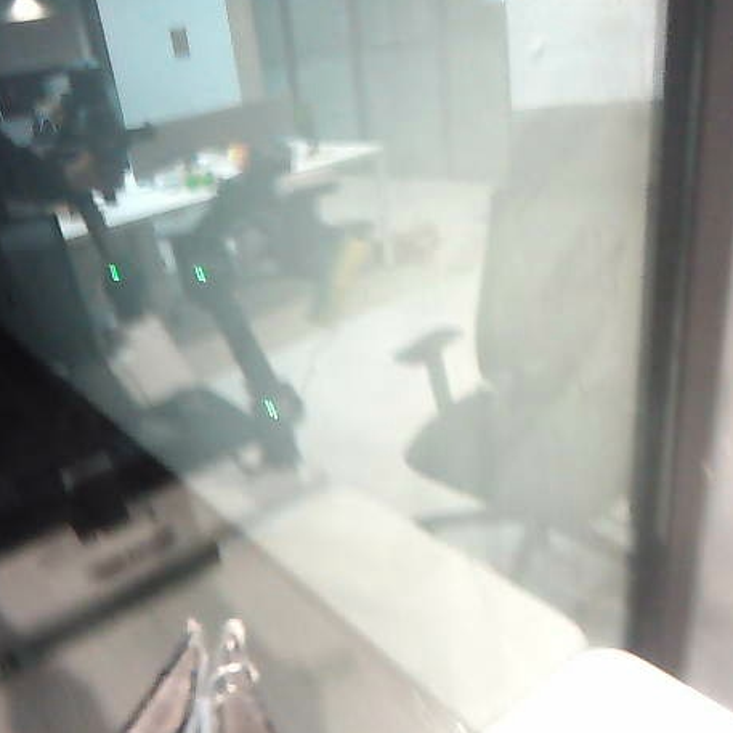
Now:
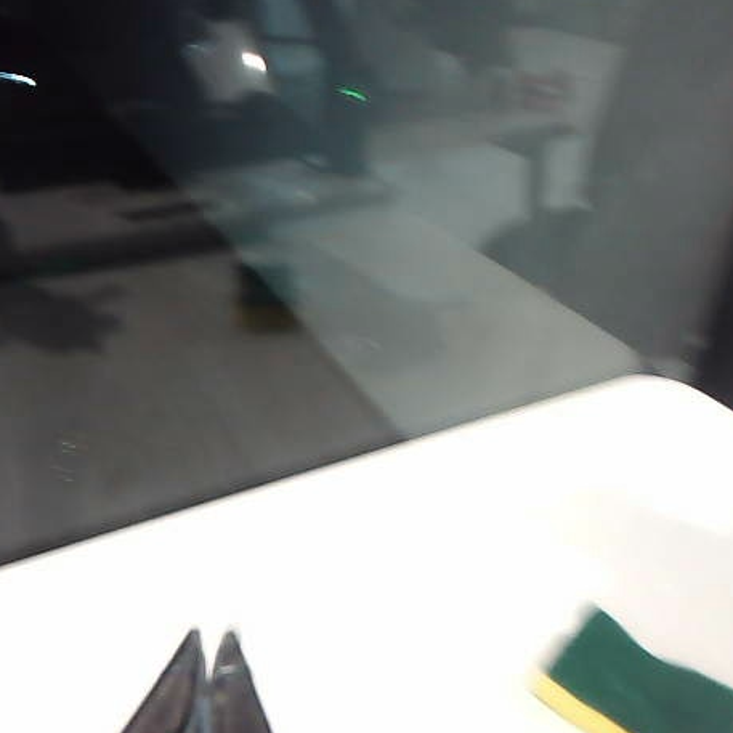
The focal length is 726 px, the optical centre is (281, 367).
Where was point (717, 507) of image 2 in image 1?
out of view
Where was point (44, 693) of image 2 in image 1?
out of view
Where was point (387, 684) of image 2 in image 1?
out of view
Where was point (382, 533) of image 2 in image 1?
out of view
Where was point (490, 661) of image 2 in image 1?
out of view
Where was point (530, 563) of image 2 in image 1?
out of view
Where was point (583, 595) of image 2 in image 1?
out of view
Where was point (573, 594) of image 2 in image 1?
out of view
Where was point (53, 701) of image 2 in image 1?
out of view
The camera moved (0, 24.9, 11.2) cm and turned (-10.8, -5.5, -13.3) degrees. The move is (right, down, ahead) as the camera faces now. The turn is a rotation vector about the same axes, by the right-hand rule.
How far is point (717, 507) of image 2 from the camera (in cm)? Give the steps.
Match in image 1: out of view, so can't triangulate
Estimated depth ≈ 57.9 cm
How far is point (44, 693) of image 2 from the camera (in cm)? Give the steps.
Match in image 1: out of view, so can't triangulate
Estimated depth ≈ 44.3 cm
